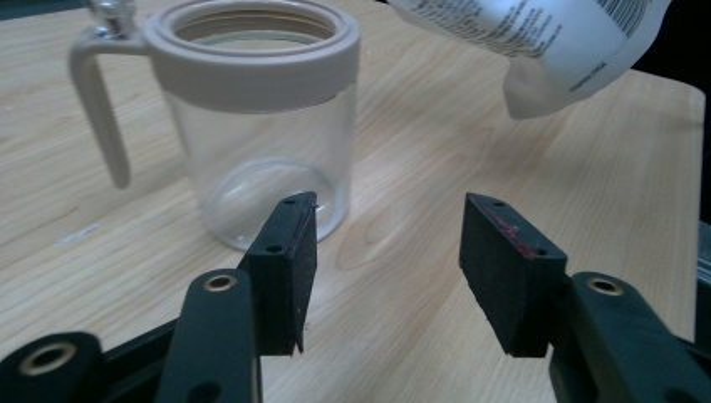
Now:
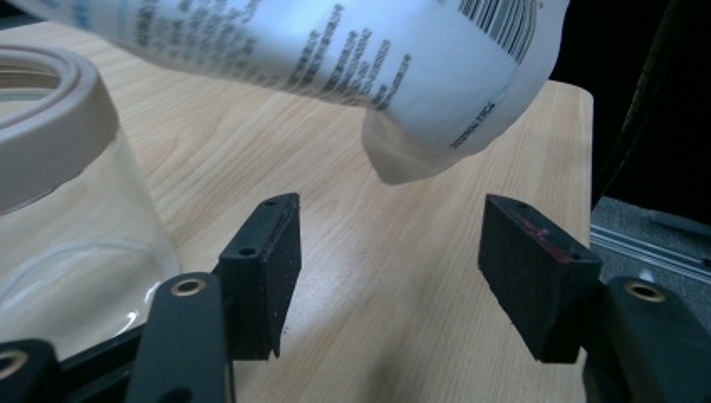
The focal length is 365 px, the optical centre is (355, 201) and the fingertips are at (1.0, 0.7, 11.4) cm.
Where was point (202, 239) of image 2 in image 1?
[363, 166]
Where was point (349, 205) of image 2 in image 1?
[475, 160]
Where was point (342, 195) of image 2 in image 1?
[468, 152]
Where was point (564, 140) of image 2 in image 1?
[674, 118]
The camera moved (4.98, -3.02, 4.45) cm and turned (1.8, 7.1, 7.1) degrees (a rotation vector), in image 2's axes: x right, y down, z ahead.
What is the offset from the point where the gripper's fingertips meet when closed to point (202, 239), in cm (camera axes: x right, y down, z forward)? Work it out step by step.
Same point in image 1: (363, 166)
Lens distortion: small
Corrected for the turn = (363, 166) rotated by (-1.8, -7.1, -7.1) degrees = (314, 179)
Parallax in x = 314 − 202 = 112 px
Pixels from centre = 314 − 355 = -41 px
Depth = (focal length × move right − pixels from centre × move ahead) ÷ parallax = (365 × 4.98 − (-41) × 4.45) ÷ 112 = (1817.7 − (-182.45)) ÷ 112 = 2000.15 ÷ 112 = 17.9 cm
Right of the camera = (x − centre x) × depth ÷ focal length = (202 − 355) × 17.9 ÷ 365 = -7.5 cm
Down from the camera = (y − centre y) × depth ÷ focal length = (239 − 201) × 17.9 ÷ 365 = 1.9 cm
Offset = (right, down, depth) − fingertips = (-7.5, 1.9, 17.9) − (1.0, 0.7, 11.4) = (-8.5, 1.2, 6.5) cm
Between the fingers? no
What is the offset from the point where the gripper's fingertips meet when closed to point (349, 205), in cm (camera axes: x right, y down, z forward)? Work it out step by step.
Same point in image 1: (475, 160)
Lens distortion: small
Corrected for the turn = (475, 160) rotated by (-1.8, -7.1, -7.1) degrees = (421, 161)
Parallax in x = 421 − 349 = 72 px
Pixels from centre = 421 − 355 = 66 px
Depth = (focal length × move right − pixels from centre × move ahead) ÷ parallax = (365 × 4.98 − 66 × 4.45) ÷ 72 = (1817.7 − 293.7) ÷ 72 = 1524 ÷ 72 = 21.2 cm
Right of the camera = (x − centre x) × depth ÷ focal length = (349 − 355) × 21.2 ÷ 365 = -0.3 cm
Down from the camera = (y − centre y) × depth ÷ focal length = (205 − 201) × 21.2 ÷ 365 = 0.2 cm
Offset = (right, down, depth) − fingertips = (-0.3, 0.2, 21.2) − (1.0, 0.7, 11.4) = (-1.3, -0.5, 9.8) cm
Between the fingers? no
